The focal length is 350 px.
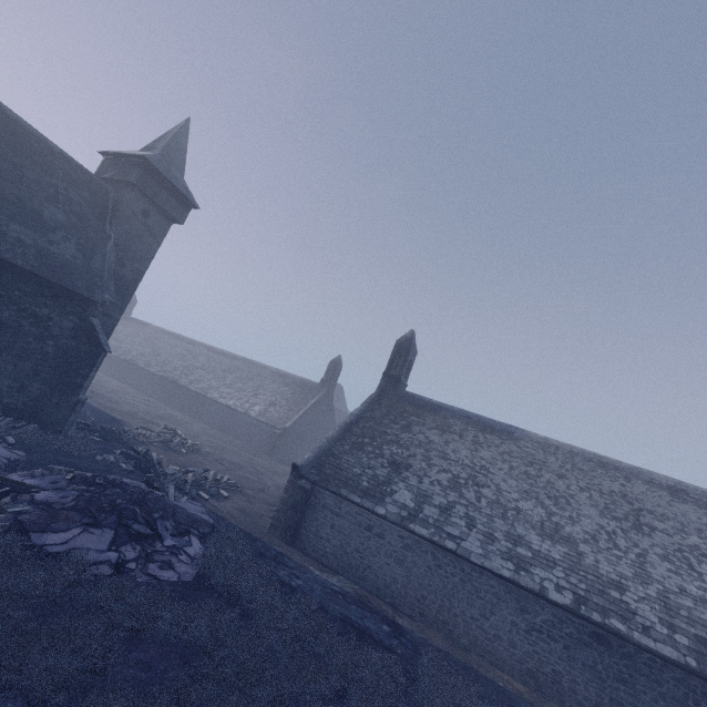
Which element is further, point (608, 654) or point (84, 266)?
point (84, 266)

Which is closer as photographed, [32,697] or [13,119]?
[32,697]

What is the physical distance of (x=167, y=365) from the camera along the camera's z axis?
153 feet

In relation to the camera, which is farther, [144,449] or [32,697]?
[144,449]

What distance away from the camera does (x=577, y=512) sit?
49.9ft

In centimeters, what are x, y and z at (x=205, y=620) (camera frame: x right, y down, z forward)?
(-349, 630, 835)

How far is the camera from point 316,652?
914 centimetres

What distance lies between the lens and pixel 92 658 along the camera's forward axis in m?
6.27

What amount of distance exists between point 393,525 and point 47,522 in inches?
456

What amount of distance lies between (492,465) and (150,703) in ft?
50.4

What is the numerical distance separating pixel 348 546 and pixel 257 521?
15.7 ft

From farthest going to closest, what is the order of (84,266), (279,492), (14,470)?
(279,492) → (84,266) → (14,470)

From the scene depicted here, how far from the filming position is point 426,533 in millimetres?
14128

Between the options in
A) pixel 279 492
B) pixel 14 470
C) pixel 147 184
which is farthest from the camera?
pixel 279 492

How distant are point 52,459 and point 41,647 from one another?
11330 millimetres

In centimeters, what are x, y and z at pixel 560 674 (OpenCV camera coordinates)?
(676, 1051, 1158)

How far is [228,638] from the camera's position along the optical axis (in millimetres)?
8295

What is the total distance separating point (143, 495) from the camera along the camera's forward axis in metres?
13.2

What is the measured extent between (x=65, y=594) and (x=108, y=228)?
18387 mm

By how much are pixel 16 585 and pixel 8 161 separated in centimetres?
1770

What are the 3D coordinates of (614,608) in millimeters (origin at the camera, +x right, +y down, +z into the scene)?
(8777, 8607, 11906)

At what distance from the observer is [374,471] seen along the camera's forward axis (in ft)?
55.5

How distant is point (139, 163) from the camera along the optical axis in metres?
20.1
